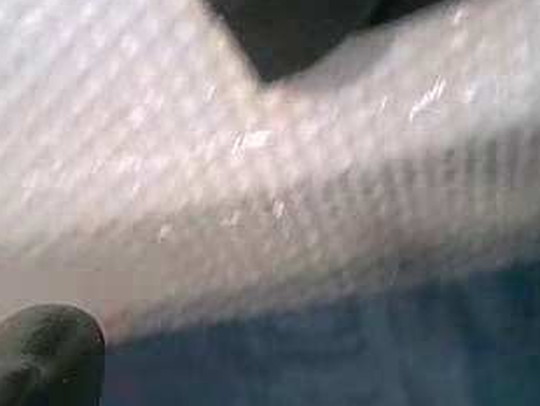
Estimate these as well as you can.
What's the range from the camera to pixel [184, 333]?
Answer: ~30.5 cm.
Measure pixel [366, 195] to pixel [184, 333], straight line.
Answer: ~11.1 cm.
From pixel [408, 338], how far is pixel [318, 4]?
Answer: ~16.5 cm.
Tell me how far into the scene pixel [7, 301] sits, measured from the camera.
Answer: ~29.2 cm.
Give an estimate of the distance between pixel [390, 23] and pixel [7, 301].
Answer: ~19.5 cm.
Which of pixel [304, 242] or pixel [390, 23] is the shorter distance from the camera?
Answer: Pixel [390, 23].
Report the depth value at pixel [366, 195].
Answer: ~24.4 cm.
